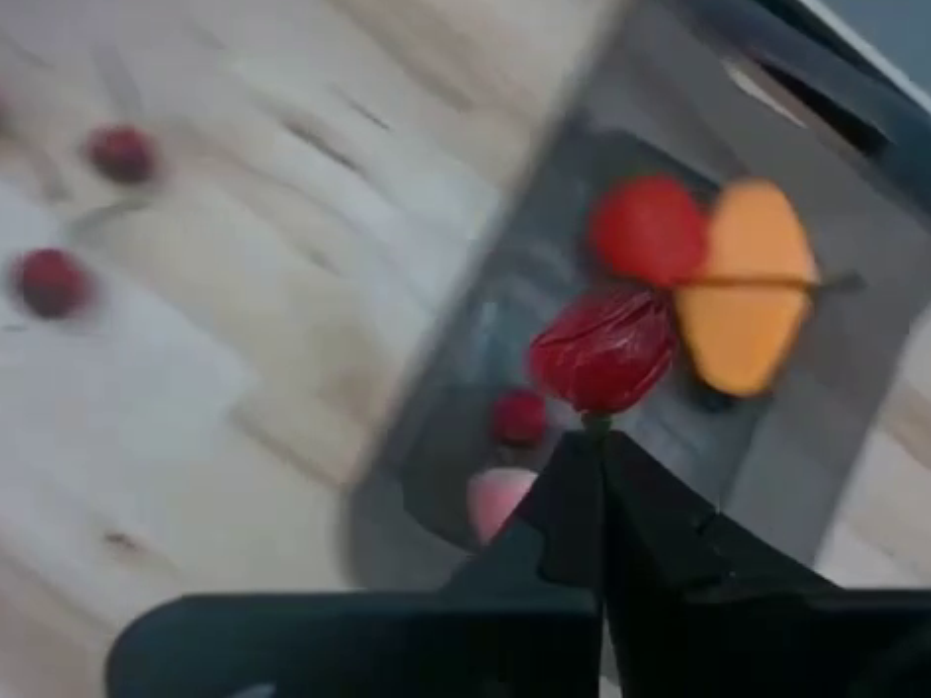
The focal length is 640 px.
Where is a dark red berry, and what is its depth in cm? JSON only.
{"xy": [48, 275], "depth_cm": 20.8}
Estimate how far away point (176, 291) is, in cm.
23.0
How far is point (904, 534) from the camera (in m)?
0.270
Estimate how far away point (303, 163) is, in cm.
24.2
